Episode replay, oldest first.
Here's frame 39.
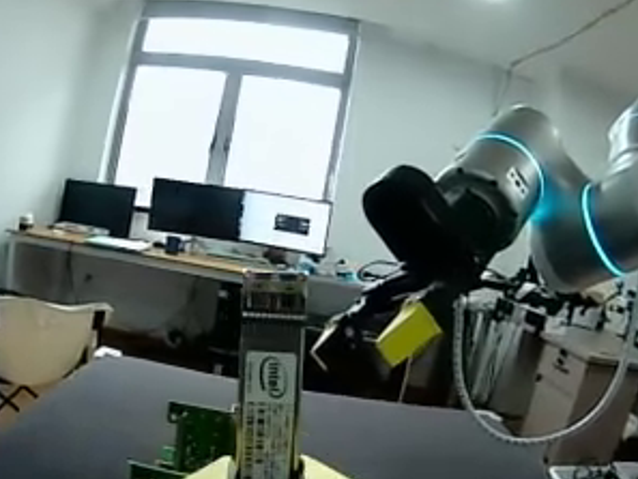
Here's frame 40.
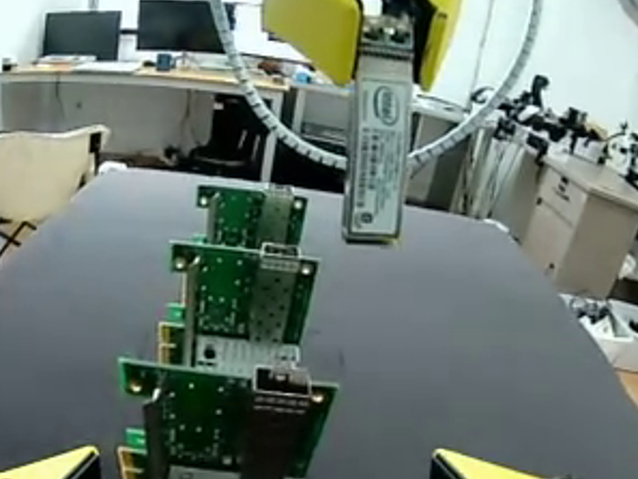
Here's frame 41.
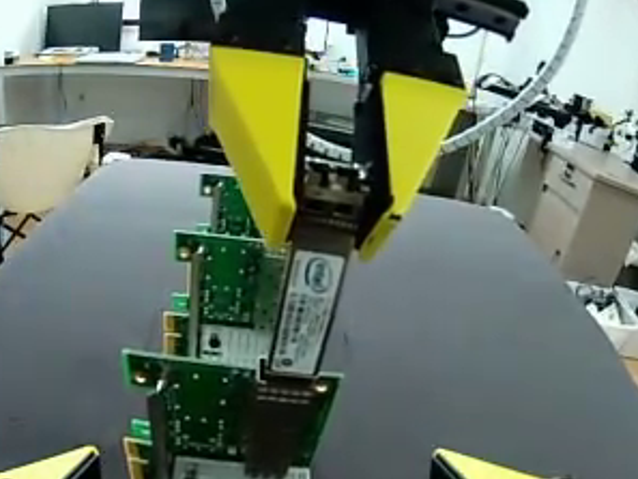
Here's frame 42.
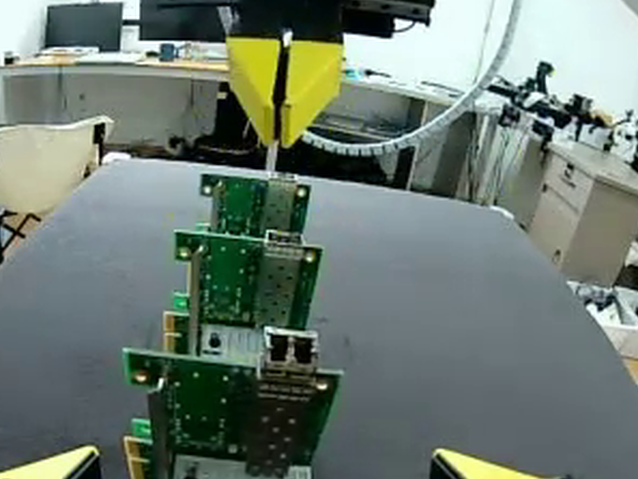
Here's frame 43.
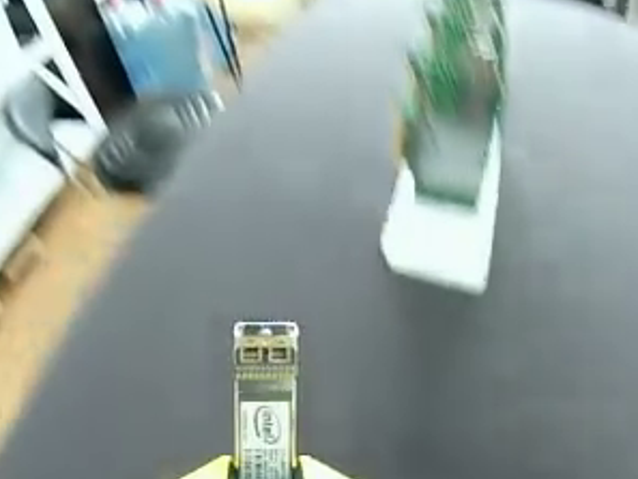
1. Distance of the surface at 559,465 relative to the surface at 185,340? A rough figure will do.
approx 0.3 m
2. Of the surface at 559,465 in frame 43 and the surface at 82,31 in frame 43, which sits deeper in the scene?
That would be the surface at 82,31 in frame 43.
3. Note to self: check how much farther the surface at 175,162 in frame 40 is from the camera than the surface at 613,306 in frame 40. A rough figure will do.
It's 1.1 m deeper.
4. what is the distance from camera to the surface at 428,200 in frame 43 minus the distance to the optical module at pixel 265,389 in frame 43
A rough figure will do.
Looks like 0.2 m.
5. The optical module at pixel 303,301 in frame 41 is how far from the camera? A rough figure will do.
Roughly 0.1 m from the viewpoint.
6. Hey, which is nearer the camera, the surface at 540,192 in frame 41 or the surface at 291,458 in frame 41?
The surface at 291,458 in frame 41 is in front.
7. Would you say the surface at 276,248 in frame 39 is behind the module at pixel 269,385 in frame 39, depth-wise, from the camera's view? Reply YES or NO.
YES.
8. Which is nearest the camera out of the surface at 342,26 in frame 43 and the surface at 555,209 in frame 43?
The surface at 555,209 in frame 43.
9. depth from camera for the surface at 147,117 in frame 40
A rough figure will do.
2.9 m from the camera.
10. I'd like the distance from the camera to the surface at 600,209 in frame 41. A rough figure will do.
The surface at 600,209 in frame 41 sits about 1.7 m away.
